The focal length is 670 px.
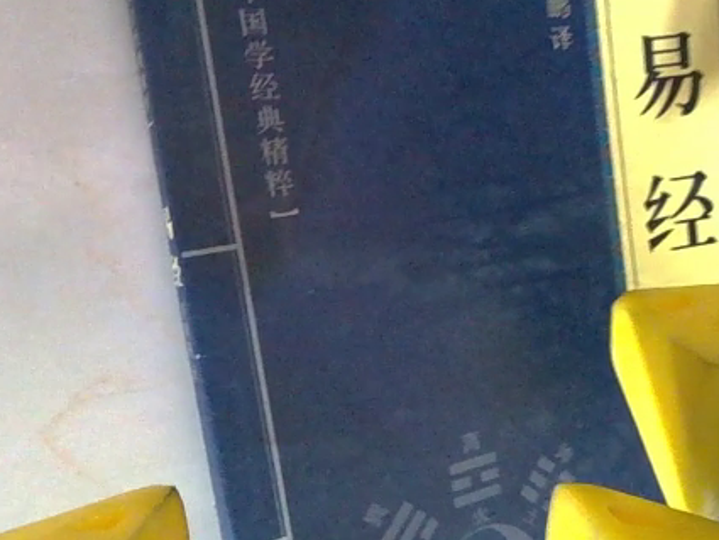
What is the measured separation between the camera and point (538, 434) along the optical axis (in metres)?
0.134

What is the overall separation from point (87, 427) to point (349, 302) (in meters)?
0.048

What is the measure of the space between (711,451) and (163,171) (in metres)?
0.090

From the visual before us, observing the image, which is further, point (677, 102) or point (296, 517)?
point (677, 102)

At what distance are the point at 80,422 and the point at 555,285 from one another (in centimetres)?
9.1

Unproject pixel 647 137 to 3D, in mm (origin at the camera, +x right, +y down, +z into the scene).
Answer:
(59, -27, 137)

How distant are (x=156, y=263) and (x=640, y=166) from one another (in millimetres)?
98

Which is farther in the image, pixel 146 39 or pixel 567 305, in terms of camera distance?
pixel 567 305

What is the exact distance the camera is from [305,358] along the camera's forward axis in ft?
0.384

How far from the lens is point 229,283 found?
112 millimetres

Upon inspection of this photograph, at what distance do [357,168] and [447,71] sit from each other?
25mm

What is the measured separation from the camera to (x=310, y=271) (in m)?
0.117

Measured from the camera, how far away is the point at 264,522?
0.116 metres

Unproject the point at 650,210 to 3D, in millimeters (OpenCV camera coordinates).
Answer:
(61, -12, 139)

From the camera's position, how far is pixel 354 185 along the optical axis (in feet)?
0.390

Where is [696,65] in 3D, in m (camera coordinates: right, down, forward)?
(0.071, -0.043, 0.140)

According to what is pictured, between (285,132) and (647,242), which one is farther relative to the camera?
(647,242)

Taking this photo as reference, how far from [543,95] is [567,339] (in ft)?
0.160

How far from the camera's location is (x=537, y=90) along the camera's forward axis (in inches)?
5.10

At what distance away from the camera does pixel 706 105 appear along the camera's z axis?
14.1 cm

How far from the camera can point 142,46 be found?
0.347 feet
